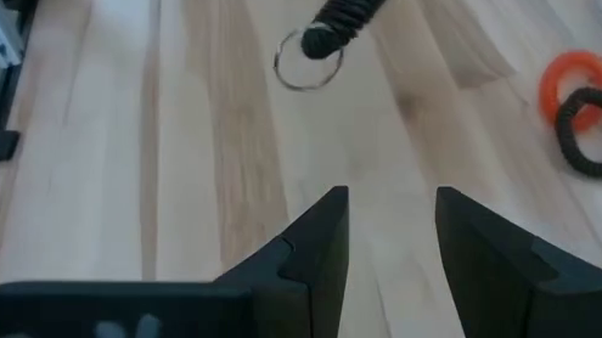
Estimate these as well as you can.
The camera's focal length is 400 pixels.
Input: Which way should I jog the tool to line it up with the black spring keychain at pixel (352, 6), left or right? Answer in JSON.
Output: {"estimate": "left"}
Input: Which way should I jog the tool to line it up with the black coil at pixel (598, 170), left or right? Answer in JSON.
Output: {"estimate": "right"}
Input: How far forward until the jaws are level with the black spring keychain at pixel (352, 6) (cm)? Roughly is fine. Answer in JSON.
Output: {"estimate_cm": 5}
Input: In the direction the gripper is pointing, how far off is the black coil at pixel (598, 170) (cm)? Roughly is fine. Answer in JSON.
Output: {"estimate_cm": 10}
